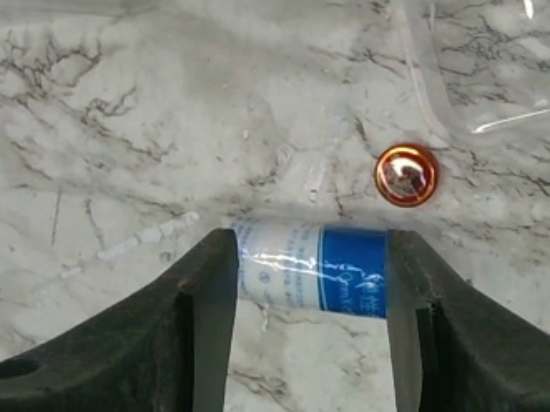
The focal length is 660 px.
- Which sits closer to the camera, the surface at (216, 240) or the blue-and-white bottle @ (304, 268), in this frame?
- the surface at (216, 240)
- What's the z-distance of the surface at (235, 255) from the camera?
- 14.1 centimeters
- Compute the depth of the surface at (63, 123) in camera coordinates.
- 32.7 centimeters
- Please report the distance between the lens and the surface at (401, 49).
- 25.3 centimeters
